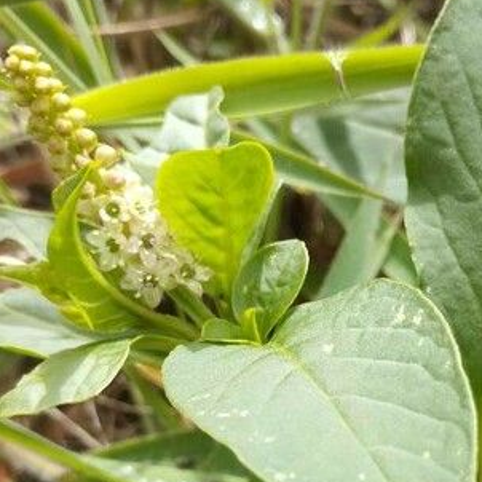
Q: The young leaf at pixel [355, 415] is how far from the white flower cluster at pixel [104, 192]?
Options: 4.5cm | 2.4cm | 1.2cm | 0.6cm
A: 4.5cm
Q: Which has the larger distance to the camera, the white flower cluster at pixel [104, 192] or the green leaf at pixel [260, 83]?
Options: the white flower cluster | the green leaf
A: the green leaf
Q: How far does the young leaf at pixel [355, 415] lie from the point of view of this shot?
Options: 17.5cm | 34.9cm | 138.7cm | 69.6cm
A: 17.5cm
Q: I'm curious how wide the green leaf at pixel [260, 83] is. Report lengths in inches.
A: 0.3in
